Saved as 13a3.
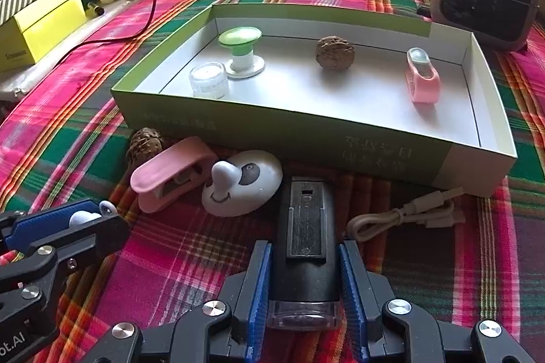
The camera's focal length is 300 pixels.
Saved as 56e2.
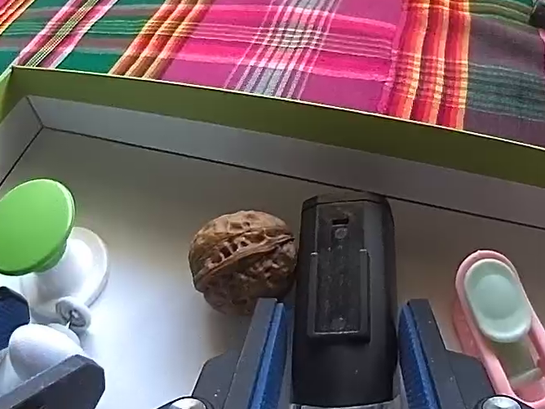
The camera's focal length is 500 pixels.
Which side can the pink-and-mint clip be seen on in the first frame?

left

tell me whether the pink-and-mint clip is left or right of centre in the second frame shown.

right

